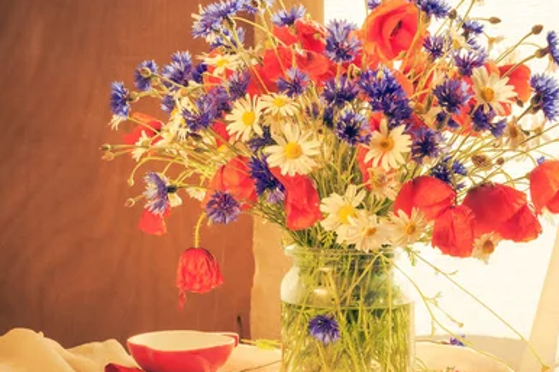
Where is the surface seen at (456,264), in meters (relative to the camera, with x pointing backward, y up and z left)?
(-1.50, -0.14, -0.31)

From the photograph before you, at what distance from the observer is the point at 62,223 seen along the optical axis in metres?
1.76

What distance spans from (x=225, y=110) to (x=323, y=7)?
801 millimetres

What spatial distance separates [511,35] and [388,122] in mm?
752

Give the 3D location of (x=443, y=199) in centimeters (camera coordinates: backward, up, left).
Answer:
(-75, -1, -14)

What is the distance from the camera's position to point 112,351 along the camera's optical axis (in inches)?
50.1

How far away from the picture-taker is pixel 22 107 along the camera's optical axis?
1.73 metres

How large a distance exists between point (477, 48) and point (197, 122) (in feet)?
0.98

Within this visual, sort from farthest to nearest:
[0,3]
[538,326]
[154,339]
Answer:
[0,3], [538,326], [154,339]

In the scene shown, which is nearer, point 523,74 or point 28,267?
point 523,74

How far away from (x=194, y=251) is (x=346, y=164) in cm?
20

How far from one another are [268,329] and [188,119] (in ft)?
3.17

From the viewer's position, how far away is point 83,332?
1.79 meters

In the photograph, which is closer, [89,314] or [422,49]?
[422,49]

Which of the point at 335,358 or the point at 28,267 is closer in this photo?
the point at 335,358

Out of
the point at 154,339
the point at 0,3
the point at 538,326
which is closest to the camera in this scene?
the point at 154,339

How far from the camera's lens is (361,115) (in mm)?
790

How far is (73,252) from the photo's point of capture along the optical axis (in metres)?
1.77

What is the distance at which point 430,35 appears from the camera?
0.84m

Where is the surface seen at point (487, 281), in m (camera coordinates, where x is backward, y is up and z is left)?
(-1.47, -0.17, -0.36)

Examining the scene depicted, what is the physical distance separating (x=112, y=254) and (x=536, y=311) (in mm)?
873

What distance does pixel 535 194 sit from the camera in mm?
790

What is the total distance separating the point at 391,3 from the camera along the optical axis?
2.57ft
